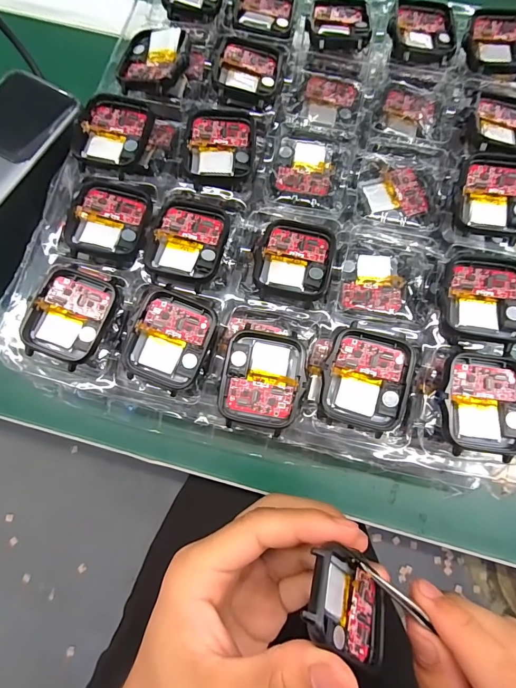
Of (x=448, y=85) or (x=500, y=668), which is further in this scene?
(x=448, y=85)

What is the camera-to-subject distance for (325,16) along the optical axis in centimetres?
22.7

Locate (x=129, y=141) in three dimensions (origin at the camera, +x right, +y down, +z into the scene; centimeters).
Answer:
(-6.9, -10.8, 19.5)

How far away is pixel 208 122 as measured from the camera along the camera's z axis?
7.82 inches

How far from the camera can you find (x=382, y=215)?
0.657 feet

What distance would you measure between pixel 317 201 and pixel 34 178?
165 mm

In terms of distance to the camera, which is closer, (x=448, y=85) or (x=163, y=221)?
(x=163, y=221)

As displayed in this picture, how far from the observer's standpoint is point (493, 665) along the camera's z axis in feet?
0.453

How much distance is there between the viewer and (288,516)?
164mm

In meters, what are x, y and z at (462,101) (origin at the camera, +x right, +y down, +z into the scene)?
(0.122, -0.145, 0.218)

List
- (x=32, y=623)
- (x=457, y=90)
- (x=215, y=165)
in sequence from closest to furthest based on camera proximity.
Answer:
1. (x=215, y=165)
2. (x=457, y=90)
3. (x=32, y=623)

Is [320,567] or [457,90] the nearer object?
[320,567]

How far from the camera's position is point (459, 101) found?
21.9 centimetres

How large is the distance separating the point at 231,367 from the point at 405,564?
896 mm

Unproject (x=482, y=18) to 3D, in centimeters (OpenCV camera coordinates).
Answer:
(13.7, -19.9, 22.3)

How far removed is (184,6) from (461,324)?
0.252m

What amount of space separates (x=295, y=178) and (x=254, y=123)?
0.118ft

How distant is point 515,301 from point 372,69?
0.532 feet

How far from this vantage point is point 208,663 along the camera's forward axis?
0.493 feet

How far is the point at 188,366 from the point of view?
0.175 meters

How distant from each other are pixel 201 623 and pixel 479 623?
0.117 metres

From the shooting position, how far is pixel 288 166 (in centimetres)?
21.4

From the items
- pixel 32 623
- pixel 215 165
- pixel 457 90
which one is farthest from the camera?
pixel 32 623
